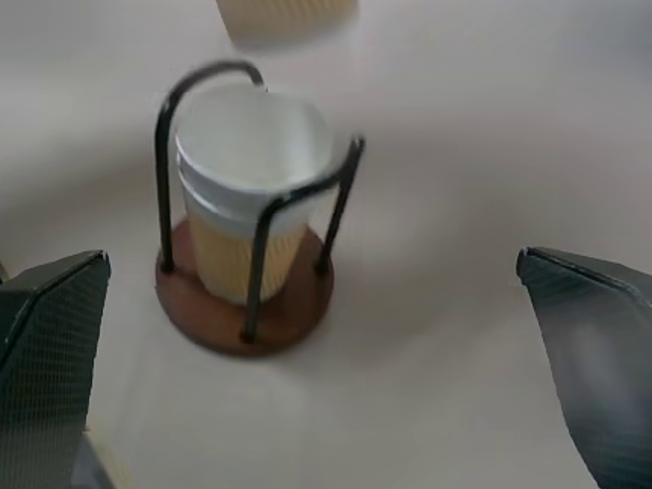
Which would the camera see as farther away: the point at (195, 376) or the point at (280, 97)? the point at (195, 376)
Which would the camera see as farther away: the point at (251, 132) or the point at (283, 333)? the point at (283, 333)
Which would the camera see as farther away: the point at (607, 318) or the point at (223, 421)? the point at (223, 421)
Based on this photo, what's the distance between the point at (195, 376) and the point at (283, 333)? 0.051 m
How far into the scene is the point at (53, 468), counting from the camera? 0.075 m
